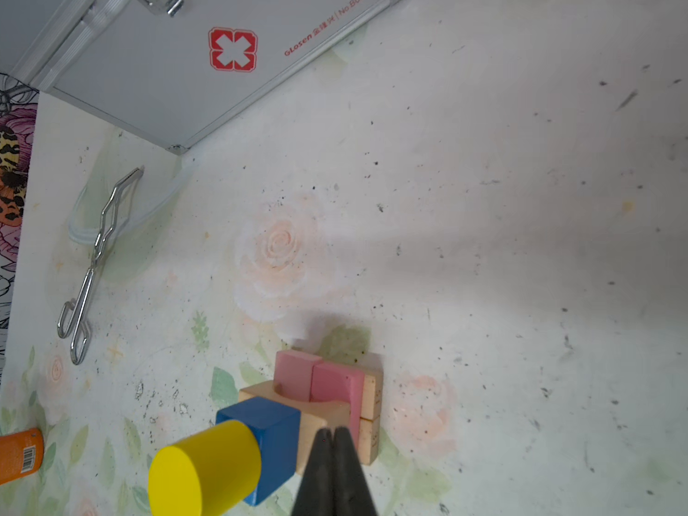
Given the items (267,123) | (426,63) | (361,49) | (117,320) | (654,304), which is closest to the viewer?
(654,304)

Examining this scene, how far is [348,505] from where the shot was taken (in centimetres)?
6.3

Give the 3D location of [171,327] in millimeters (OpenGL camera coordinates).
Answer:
(-169, -65, -295)

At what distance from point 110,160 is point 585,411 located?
0.508 meters

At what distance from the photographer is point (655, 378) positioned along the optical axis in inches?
5.71

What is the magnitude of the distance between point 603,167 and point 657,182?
0.85 inches

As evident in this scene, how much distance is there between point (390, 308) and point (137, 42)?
0.774 feet

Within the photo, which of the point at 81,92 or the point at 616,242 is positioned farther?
the point at 81,92

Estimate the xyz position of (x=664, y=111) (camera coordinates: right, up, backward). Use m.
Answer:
(0.152, 0.065, -0.157)

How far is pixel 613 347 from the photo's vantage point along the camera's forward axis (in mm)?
152

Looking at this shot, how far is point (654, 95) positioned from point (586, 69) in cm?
3.2

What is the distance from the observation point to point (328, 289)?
0.736 ft

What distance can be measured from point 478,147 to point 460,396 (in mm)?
137

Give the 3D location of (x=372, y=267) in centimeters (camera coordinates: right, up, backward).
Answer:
(1.8, -0.7, -21.2)

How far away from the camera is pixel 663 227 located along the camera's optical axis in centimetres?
15.1

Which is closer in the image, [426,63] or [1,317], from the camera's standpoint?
[426,63]

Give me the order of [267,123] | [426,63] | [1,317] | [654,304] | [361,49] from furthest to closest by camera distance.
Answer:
[1,317]
[267,123]
[361,49]
[426,63]
[654,304]

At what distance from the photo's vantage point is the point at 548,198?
0.566 ft

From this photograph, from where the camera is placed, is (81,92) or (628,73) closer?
(628,73)

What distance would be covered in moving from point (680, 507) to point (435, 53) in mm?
253

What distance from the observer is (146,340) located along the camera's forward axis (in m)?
0.309

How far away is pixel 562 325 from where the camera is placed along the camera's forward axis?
0.533 ft

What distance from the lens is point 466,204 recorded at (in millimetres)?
191
